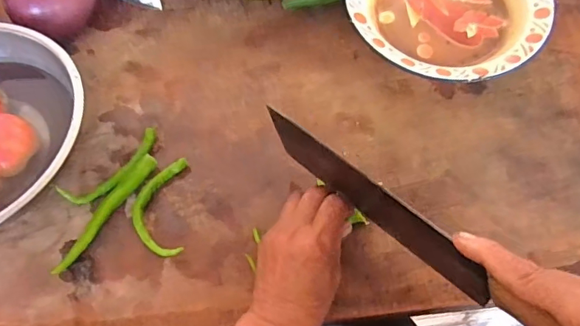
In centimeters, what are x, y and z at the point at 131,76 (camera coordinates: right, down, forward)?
(-17.7, -9.6, 54.2)

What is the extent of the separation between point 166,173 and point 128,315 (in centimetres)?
13.5

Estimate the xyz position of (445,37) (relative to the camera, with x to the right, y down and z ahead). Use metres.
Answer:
(0.168, -0.136, 0.527)

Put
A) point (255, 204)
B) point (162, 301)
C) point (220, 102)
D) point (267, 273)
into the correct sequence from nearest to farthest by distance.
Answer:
point (267, 273) < point (162, 301) < point (255, 204) < point (220, 102)

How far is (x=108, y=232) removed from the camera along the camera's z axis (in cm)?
45.5

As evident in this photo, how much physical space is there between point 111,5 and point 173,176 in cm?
24.9

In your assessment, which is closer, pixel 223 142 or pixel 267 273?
pixel 267 273

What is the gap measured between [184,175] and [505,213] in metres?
0.304

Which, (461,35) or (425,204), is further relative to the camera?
(461,35)

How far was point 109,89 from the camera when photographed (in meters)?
0.536

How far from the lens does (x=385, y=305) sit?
41.4 cm

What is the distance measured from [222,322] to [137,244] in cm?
10.8

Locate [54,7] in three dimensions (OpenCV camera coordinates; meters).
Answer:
(-0.255, -0.168, 0.529)

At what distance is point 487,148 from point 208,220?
277mm

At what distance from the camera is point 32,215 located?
0.462 meters

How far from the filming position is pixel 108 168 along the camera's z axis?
1.624 feet

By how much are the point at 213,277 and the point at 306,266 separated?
106 millimetres

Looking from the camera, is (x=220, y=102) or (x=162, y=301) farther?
(x=220, y=102)

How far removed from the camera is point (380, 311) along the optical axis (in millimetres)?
413

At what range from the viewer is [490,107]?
0.491 m

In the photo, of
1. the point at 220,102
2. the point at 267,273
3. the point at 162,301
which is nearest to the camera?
the point at 267,273

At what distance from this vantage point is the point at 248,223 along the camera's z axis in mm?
455

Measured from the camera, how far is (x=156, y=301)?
0.422m
